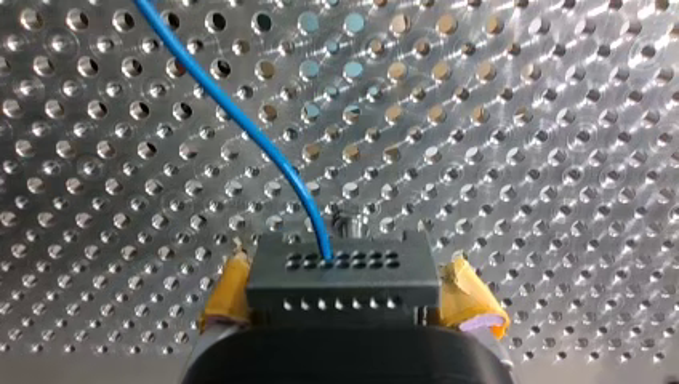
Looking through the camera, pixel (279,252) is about 0.12 meters away.
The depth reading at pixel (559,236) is 0.26 meters.
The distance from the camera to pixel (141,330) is 0.29 meters.
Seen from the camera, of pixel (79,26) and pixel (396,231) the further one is pixel (396,231).
